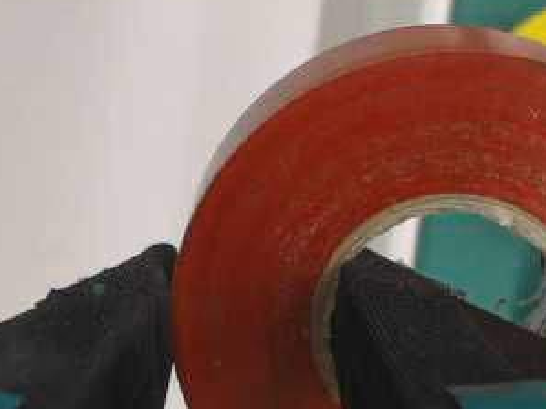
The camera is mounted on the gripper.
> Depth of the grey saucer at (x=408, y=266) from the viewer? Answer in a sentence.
This photo doesn't show any grey saucer.
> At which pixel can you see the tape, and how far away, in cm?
(x=450, y=265), 41.0 centimeters
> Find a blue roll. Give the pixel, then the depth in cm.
I don't see the blue roll anywhere in the frame.
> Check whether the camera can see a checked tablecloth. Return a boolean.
false
